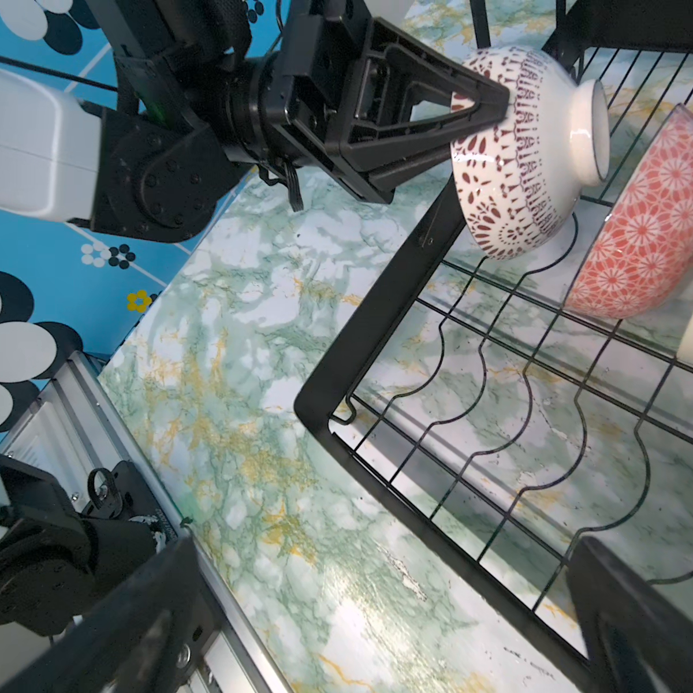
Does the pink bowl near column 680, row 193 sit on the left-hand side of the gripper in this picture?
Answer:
No
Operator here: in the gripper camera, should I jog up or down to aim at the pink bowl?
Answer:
Up
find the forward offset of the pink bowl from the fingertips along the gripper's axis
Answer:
~131 mm
